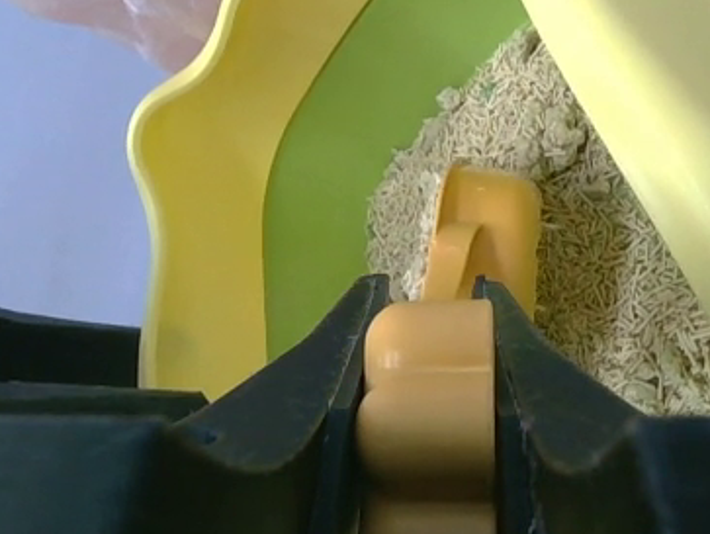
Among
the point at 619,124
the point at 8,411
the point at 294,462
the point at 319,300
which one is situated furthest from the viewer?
the point at 319,300

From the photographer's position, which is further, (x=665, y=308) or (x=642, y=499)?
(x=665, y=308)

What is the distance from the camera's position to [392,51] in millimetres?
359

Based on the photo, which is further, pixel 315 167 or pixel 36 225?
pixel 36 225

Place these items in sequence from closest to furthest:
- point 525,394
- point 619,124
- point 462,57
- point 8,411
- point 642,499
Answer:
point 642,499 → point 525,394 → point 619,124 → point 8,411 → point 462,57

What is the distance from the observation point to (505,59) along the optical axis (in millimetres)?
346

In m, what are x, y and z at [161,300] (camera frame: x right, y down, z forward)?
(-0.081, 0.013, 0.337)

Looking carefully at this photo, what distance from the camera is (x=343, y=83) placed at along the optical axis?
0.374 meters

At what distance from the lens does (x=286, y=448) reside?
2.84 inches

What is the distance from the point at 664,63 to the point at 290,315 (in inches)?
10.65

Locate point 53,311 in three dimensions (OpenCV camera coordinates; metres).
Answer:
(-0.303, 0.044, 0.822)

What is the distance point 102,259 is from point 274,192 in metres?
0.508

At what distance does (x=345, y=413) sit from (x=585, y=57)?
8.5 cm

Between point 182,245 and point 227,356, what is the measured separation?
5.4 cm

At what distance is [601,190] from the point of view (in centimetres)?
28.8

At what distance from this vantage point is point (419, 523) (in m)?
0.095

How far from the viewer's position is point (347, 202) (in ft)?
1.356

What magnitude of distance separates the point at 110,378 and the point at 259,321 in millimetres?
70

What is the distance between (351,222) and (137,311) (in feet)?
1.673

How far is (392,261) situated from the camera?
38.7 cm

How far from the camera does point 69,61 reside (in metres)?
0.856

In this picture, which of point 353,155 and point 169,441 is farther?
point 353,155

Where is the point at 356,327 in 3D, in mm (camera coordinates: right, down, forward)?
(1, 9, 117)
